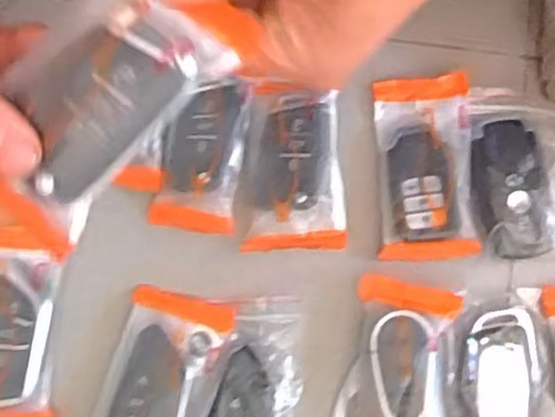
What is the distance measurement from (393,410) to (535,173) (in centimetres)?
14.1

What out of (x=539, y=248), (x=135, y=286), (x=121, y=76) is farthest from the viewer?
(x=135, y=286)

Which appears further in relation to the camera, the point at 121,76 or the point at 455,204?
the point at 455,204

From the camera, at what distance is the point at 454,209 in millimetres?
370

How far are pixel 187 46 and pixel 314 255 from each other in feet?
0.637

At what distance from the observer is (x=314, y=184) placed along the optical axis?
14.91 inches

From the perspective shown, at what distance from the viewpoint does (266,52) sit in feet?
0.731

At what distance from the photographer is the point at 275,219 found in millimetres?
383

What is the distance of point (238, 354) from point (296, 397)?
3.7 centimetres

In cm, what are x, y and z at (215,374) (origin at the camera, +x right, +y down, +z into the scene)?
(-3.0, 8.3, 38.2)

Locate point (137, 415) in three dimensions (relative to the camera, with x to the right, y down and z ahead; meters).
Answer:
(-0.067, 0.100, 0.377)

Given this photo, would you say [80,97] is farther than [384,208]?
No

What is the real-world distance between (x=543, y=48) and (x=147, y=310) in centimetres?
26.2

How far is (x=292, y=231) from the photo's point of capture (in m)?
0.383

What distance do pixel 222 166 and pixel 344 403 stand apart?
0.137 metres

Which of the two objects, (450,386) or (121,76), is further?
(450,386)

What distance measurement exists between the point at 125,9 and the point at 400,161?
0.201 m

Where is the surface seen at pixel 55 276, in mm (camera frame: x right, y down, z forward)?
(-114, 34, 398)

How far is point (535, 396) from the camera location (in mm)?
360

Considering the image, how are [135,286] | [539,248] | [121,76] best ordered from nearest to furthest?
[121,76], [539,248], [135,286]

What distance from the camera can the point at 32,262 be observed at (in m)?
0.400

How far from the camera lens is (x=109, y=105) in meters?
0.221

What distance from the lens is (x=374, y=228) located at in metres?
0.388
